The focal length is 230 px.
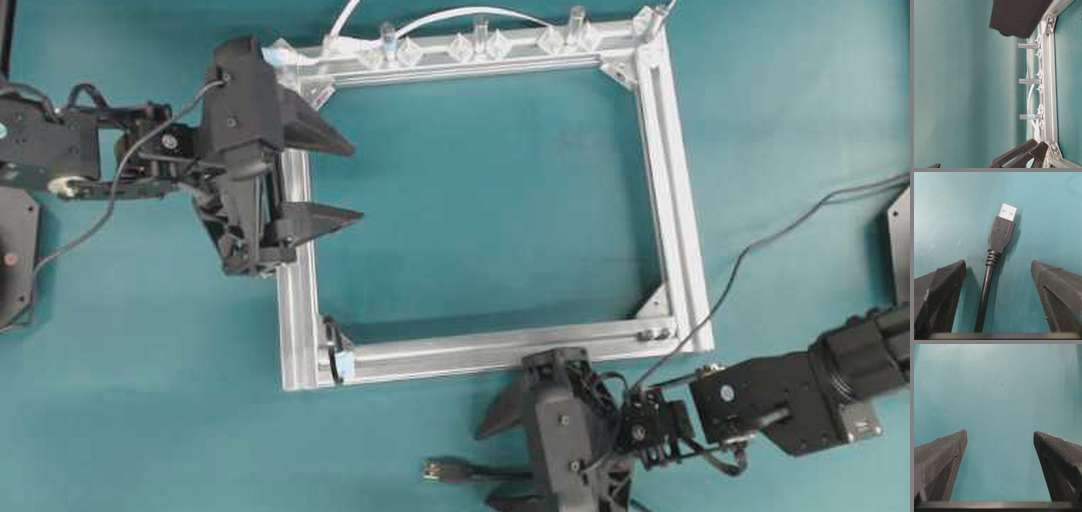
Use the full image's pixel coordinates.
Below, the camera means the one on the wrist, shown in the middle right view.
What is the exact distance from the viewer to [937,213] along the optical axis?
6.61 inches

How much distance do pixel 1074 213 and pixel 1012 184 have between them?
5.0cm

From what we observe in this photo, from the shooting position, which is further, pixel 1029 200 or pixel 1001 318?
pixel 1029 200

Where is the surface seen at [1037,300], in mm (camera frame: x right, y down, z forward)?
(25, 28, 144)

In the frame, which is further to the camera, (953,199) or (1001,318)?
(953,199)

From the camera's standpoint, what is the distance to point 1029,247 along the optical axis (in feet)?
0.51

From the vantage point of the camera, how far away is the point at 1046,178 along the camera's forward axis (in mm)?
170

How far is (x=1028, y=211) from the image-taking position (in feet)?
0.54

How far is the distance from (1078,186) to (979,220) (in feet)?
0.25

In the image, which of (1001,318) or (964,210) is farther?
(964,210)

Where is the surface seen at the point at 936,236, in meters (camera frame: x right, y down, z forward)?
(-0.044, -0.014, 0.162)

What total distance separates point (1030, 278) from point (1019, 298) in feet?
0.05

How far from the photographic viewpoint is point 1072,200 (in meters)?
0.16

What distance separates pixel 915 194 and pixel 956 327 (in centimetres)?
10.4

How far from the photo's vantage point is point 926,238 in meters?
0.16

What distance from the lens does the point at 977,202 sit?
16.8 centimetres

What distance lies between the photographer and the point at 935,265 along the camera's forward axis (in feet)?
0.51
